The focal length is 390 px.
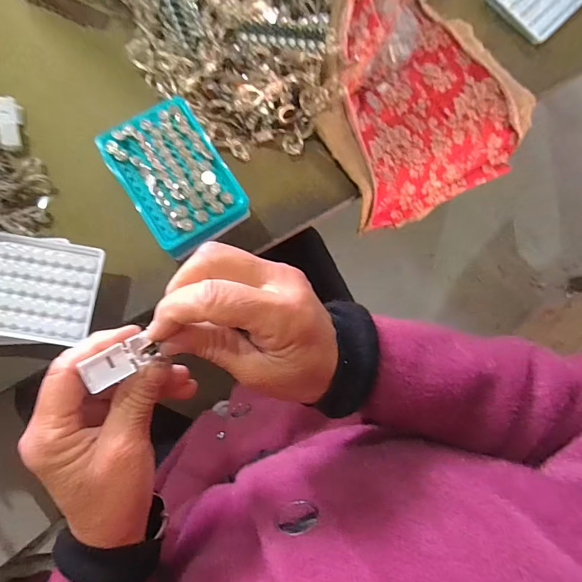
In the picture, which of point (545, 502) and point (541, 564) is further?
point (545, 502)

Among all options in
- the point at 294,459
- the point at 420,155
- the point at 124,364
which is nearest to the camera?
the point at 124,364

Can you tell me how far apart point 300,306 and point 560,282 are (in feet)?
4.755

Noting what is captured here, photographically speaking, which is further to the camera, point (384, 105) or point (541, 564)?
point (384, 105)

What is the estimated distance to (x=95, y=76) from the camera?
1.392 ft

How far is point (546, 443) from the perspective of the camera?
27.7 centimetres

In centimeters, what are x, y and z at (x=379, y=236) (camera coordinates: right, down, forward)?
(24.0, -15.2, 118.4)

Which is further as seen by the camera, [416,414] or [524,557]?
[416,414]

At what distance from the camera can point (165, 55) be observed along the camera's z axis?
16.85 inches

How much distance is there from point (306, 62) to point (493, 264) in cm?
104.6

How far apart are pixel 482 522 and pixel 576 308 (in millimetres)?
1056

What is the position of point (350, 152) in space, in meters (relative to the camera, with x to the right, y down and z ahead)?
(0.060, -0.149, 0.450)

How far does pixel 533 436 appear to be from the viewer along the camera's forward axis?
271 millimetres

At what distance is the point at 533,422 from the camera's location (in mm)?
272

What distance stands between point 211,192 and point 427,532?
0.310 metres

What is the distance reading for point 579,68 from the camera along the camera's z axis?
0.548 meters

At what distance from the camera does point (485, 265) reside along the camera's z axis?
127.7 centimetres

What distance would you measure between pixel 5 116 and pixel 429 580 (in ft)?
1.691

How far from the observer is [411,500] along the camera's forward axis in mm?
229

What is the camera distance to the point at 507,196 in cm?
129.3

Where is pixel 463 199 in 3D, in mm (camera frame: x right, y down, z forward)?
(504, -268, 1287)

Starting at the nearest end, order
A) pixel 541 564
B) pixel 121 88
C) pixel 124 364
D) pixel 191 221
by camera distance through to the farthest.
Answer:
pixel 541 564, pixel 124 364, pixel 191 221, pixel 121 88

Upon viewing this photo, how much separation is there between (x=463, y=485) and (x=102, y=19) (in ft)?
1.857
